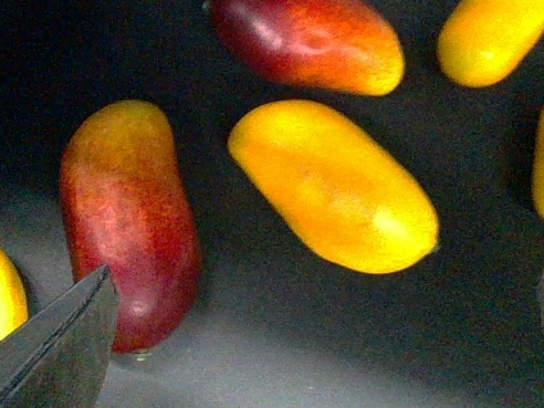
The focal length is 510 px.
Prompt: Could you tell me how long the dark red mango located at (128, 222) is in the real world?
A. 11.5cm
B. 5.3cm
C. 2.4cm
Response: A

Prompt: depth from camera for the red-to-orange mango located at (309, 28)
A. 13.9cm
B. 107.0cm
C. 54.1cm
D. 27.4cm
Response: D

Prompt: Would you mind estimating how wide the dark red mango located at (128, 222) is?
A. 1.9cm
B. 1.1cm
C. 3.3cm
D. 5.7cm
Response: D

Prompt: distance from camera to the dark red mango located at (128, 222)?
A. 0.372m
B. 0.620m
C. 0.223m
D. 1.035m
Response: C

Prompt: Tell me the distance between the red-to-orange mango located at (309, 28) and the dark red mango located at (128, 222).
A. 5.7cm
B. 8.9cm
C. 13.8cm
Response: C

